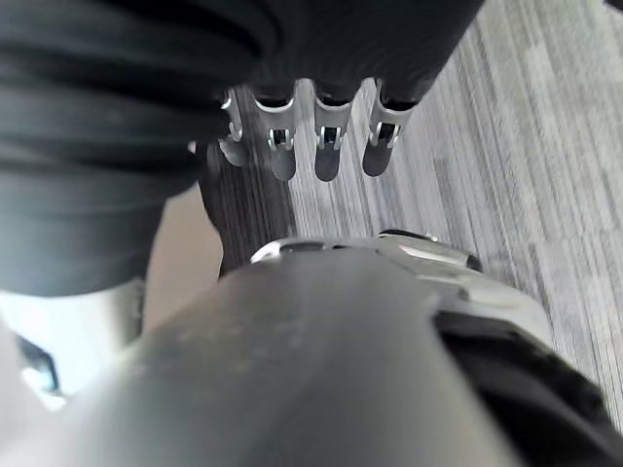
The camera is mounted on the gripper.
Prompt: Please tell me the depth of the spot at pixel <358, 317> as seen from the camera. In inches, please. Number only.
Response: 3.4

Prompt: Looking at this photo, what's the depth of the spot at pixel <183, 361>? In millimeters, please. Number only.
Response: 74

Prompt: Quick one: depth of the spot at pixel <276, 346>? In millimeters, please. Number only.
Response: 76

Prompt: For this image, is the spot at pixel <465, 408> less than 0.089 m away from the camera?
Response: Yes.

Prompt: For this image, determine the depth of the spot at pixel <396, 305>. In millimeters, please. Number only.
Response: 91

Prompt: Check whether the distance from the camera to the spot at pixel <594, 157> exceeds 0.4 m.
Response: Yes.

